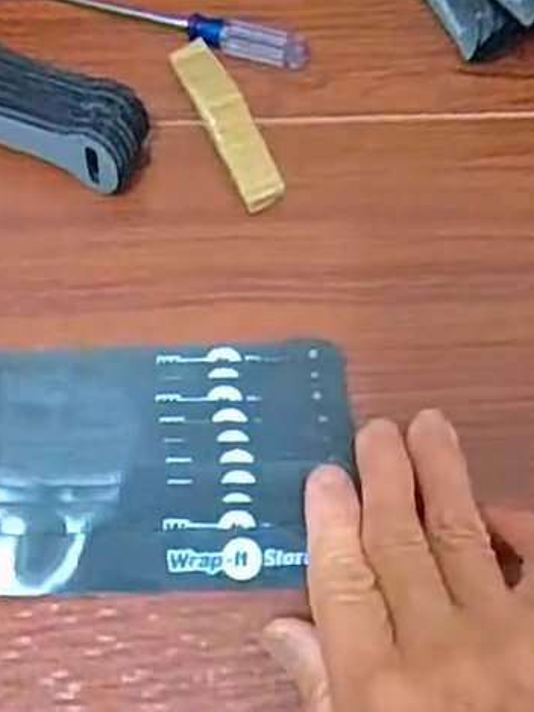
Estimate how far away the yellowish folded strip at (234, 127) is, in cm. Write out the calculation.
Edges: (187, 42), (272, 204)
True span ≈ 7.6 cm
Span in pixels = √((272 − 187)² + (204 − 42)²) = 183 px
Focal length ≈ 920 px
Distance = focal length × true span ÷ span in pixels = 920 × 7.6 ÷ 183 = 38.2 cm
